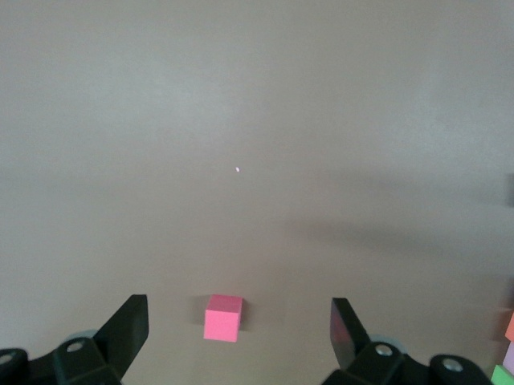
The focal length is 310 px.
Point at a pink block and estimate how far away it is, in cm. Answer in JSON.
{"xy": [223, 308], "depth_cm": 57.9}
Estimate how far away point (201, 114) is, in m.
0.552
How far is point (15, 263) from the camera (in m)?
0.622
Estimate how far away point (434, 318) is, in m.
0.607
